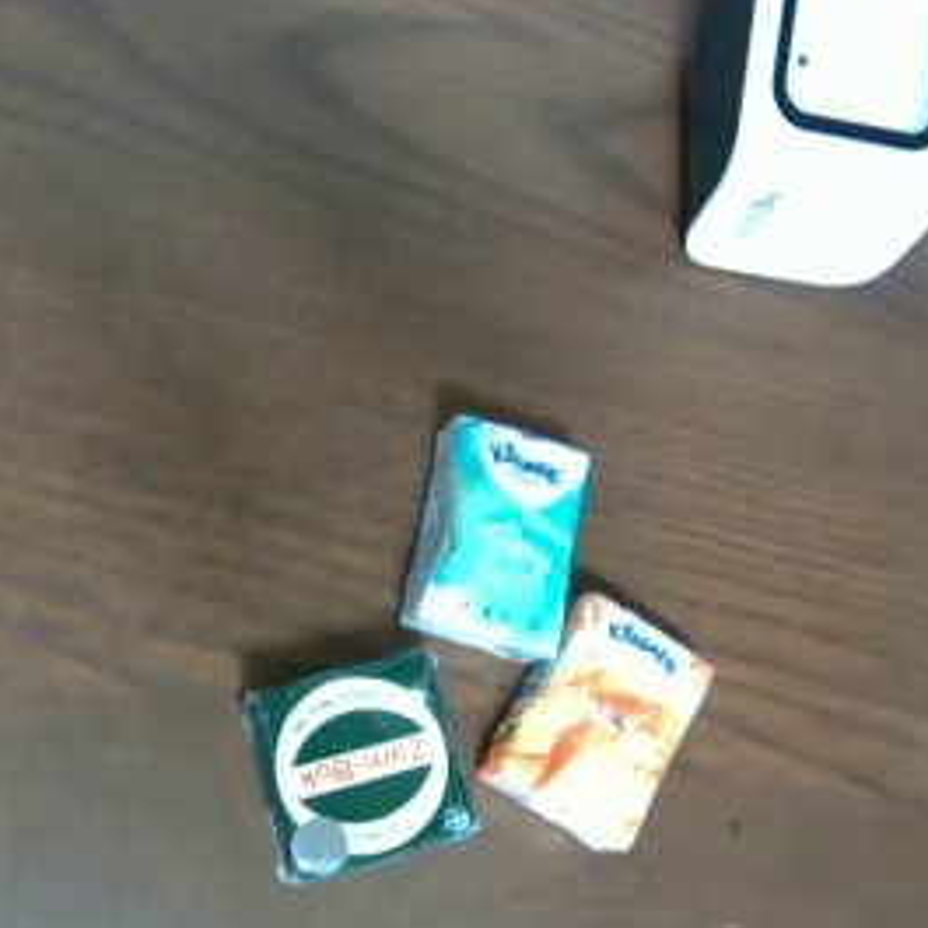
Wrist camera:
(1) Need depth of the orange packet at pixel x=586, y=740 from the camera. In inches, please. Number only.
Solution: 14.7
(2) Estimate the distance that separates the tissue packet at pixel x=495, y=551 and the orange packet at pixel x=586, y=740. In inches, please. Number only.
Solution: 2.7
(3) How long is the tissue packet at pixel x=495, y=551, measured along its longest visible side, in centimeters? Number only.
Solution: 7.6
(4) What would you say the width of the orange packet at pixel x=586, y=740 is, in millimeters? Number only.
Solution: 53
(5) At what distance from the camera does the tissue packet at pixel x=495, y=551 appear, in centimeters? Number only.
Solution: 37.5
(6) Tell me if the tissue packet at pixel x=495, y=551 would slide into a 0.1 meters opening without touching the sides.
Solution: yes
